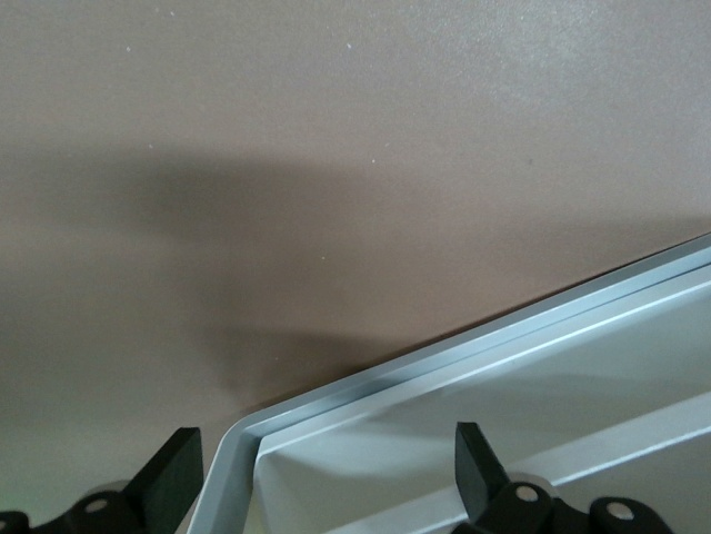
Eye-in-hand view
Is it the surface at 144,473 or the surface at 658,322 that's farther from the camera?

surface at 658,322

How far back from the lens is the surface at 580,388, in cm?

18.9

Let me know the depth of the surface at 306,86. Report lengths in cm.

17.1

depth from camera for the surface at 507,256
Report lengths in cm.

20.4

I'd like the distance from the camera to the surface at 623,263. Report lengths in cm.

20.7

